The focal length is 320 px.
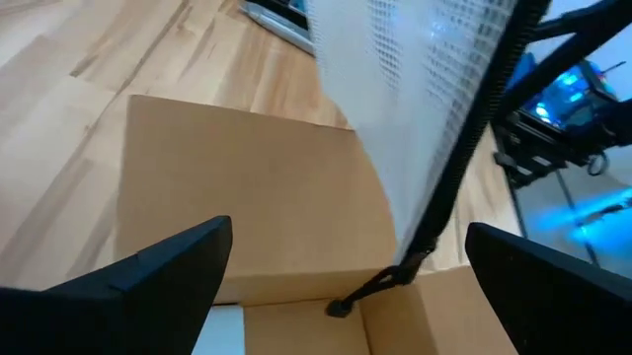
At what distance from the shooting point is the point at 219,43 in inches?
16.45

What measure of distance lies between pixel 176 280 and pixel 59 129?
0.290m

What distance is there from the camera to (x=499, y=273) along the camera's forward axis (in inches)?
3.52

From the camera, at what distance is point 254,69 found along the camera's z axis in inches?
16.60

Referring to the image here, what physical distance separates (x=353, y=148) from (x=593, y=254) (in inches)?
100.84

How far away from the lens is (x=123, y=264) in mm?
70

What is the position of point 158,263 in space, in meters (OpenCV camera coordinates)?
(-0.036, 0.019, 0.071)

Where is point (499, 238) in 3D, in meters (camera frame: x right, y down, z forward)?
(0.051, 0.016, 0.090)

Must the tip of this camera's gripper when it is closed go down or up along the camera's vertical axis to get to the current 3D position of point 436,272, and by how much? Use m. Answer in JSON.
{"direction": "down", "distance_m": 0.052}

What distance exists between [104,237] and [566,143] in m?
0.834

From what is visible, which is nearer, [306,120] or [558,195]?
[306,120]

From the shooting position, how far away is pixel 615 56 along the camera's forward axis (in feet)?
7.406

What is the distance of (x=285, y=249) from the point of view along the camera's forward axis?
0.668 ft

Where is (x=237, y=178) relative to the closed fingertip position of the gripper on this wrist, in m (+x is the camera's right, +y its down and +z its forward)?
(-0.060, -0.020, 0.084)

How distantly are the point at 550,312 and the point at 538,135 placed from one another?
71.4cm

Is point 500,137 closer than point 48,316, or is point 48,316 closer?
point 48,316

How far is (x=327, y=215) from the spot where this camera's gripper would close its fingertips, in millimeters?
110

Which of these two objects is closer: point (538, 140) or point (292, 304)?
point (292, 304)

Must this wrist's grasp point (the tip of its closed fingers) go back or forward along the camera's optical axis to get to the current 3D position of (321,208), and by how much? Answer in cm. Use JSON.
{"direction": "forward", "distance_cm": 10.8}

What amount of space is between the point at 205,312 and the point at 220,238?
22 millimetres

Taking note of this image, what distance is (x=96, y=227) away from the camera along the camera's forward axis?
0.253m

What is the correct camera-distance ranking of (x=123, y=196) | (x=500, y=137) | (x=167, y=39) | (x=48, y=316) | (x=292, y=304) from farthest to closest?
(x=500, y=137), (x=167, y=39), (x=292, y=304), (x=123, y=196), (x=48, y=316)

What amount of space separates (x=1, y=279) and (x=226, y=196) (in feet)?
0.563

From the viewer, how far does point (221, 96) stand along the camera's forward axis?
1.229 feet

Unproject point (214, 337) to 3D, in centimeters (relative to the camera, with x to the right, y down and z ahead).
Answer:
(-7.5, 11.3, 22.7)

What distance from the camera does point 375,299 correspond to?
29.2 cm

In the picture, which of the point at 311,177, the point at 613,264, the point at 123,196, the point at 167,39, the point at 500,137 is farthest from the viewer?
the point at 613,264
